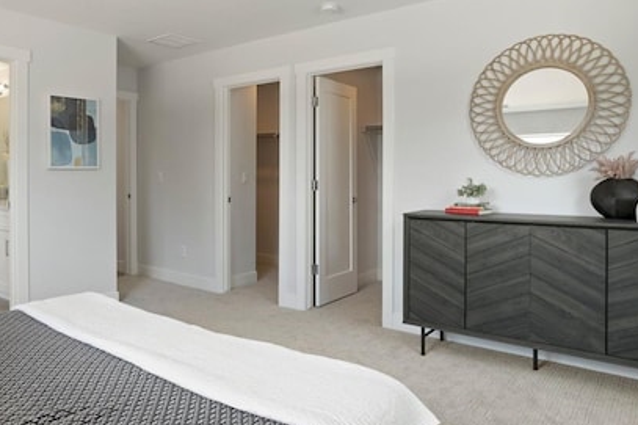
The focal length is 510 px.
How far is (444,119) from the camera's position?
3.71 m

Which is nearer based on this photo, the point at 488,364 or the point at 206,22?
the point at 488,364

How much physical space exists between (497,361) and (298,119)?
2.39 m

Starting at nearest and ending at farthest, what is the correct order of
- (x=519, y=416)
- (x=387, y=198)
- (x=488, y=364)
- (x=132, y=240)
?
(x=519, y=416)
(x=488, y=364)
(x=387, y=198)
(x=132, y=240)

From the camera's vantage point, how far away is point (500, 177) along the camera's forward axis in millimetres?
3526

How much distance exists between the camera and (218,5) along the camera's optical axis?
3.62 meters

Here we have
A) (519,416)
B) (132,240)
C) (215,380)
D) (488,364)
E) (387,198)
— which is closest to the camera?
(215,380)

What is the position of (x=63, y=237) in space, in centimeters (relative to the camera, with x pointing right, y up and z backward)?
(-212, -21, -403)

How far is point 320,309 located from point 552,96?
2400 millimetres

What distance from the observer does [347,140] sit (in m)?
4.89

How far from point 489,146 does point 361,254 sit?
2370 millimetres

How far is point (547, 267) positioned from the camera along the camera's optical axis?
2.99 meters

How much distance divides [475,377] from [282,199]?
2198 mm

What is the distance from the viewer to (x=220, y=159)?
4982mm

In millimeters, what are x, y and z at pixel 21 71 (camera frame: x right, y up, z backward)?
(-2313, 1095, -3696)

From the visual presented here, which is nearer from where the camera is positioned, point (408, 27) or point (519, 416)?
point (519, 416)

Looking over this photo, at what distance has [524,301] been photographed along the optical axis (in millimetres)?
3071

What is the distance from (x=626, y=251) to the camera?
9.12ft

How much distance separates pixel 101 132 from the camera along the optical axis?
14.0ft

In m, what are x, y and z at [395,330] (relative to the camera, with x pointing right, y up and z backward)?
(0.55, -0.87, -3.94)

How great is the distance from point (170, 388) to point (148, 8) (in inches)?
124

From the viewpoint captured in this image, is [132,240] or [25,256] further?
[132,240]

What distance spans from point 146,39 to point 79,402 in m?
3.95
